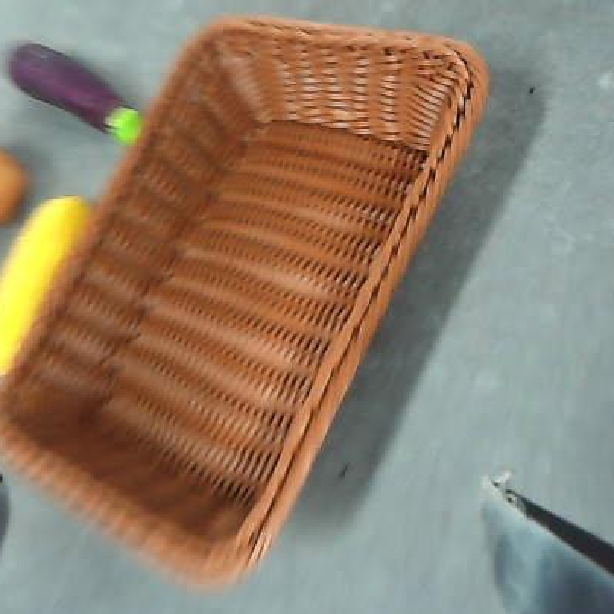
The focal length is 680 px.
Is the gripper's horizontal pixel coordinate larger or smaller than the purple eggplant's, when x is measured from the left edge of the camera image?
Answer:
larger
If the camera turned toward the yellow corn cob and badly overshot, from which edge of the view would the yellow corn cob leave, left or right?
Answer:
right
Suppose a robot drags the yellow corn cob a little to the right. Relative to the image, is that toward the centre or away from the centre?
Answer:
toward the centre
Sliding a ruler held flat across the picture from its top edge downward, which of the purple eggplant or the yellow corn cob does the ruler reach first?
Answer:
the purple eggplant
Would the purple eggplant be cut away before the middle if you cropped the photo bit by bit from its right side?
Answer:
no
